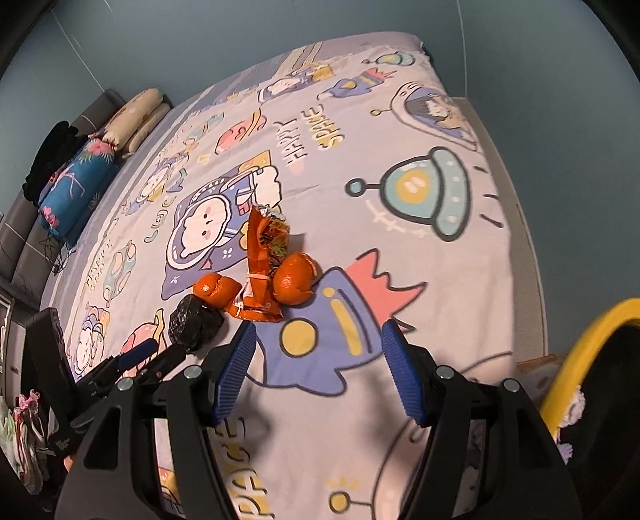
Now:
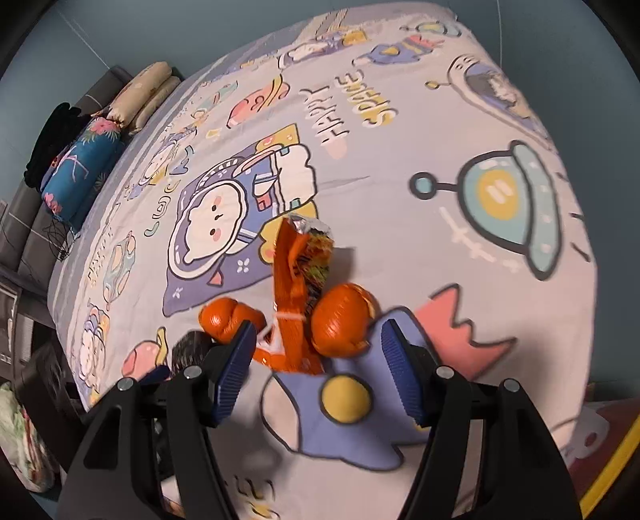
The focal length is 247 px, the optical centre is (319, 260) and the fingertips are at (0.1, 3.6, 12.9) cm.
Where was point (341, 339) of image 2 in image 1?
[293, 288]
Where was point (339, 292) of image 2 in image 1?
[292, 257]
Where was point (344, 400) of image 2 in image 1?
[297, 338]
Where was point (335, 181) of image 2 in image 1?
[295, 190]
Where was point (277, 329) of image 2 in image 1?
[249, 285]
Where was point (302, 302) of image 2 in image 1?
[266, 265]
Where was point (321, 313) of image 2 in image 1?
[279, 273]
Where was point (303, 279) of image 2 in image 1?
[267, 249]
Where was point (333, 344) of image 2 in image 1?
[288, 293]
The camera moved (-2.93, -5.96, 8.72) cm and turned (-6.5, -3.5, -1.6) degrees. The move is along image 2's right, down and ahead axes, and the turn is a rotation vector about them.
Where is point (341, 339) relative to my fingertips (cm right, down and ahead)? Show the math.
Match in image 1: (293, 288)
Lens distortion: small
Corrected for the turn = (293, 288) rotated by (6.5, 3.5, 1.6) degrees = (308, 259)
Parallax in y = 259 - 339 = -80 px
Pixels from centre = 259 - 260 = -1 px
Depth = (focal length · move down - pixels from centre · move ahead) / parallax = (247 · (-5.96) - (-1) · 8.72) / (-80) = (-1472.12 - (-8.72)) / (-80) = -1463.4 / (-80) = 18.3 cm
Right of the camera ≈ 1.7 cm
Down from the camera ≈ 6.0 cm
Offset = (right, down, depth) - fingertips = (1.7, 6.0, 18.3) - (0.1, 3.6, 12.9) = (1.6, 2.4, 5.4) cm
Between the fingers? no
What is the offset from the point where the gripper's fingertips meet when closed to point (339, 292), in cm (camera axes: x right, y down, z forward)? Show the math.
Match in image 1: (292, 257)
Lens distortion: small
Corrected for the turn = (292, 257) rotated by (6.5, 3.5, 1.6) degrees = (308, 228)
Parallax in y = 228 - 292 = -64 px
Pixels from centre = 228 - 260 = -32 px
Depth = (focal length · move down - pixels from centre · move ahead) / parallax = (247 · (-5.96) - (-32) · 8.72) / (-64) = (-1472.12 - (-279.04)) / (-64) = -1193.08 / (-64) = 18.6 cm
Right of the camera = (x - centre x) · depth / focal length = (339 - 319) · 18.6 / 247 = 1.5 cm
Down from the camera = (y - centre y) · depth / focal length = (292 - 260) · 18.6 / 247 = 2.4 cm
Offset = (right, down, depth) - fingertips = (1.5, 2.4, 18.6) - (0.1, 3.6, 12.9) = (1.4, -1.2, 5.7) cm
Between the fingers? no
